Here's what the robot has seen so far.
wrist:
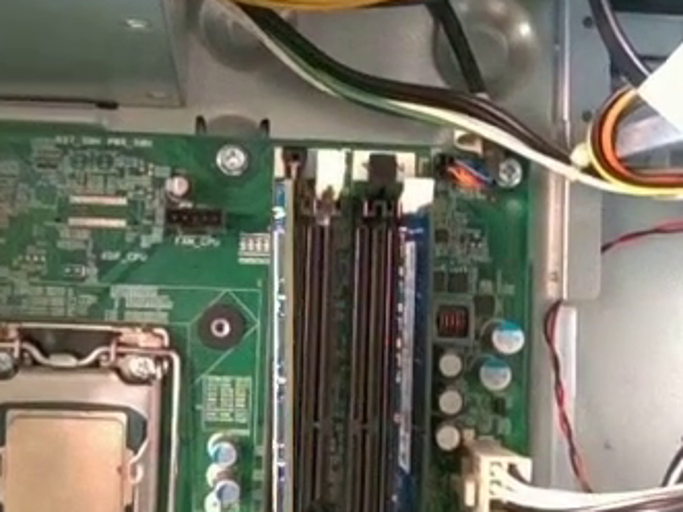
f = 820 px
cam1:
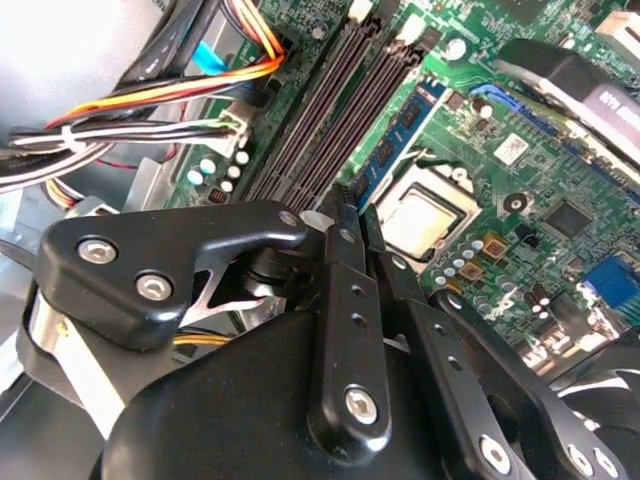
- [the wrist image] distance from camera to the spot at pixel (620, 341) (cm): 24
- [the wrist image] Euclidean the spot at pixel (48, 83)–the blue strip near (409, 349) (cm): 11
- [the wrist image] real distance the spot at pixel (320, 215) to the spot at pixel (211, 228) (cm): 3
